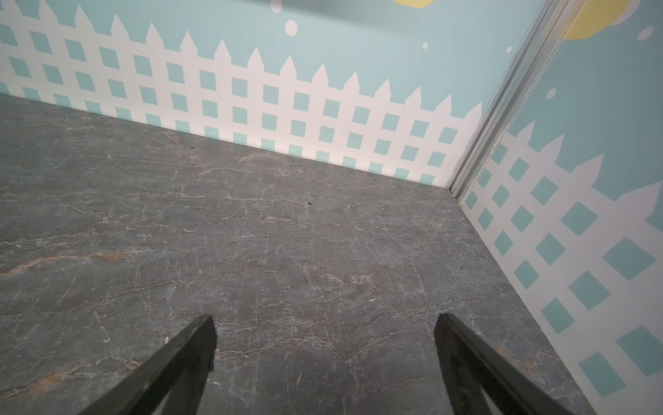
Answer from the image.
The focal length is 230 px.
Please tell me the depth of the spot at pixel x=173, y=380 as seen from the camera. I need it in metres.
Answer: Depth: 0.070m.
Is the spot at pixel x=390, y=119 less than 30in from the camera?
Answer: yes
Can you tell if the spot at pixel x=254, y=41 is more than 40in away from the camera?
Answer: no
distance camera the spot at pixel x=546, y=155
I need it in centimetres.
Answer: 33.9cm, roughly.
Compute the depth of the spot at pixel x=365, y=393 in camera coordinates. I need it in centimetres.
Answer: 18.0cm or so.
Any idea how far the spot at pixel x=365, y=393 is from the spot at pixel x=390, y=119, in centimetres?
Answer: Just about 41.0cm.
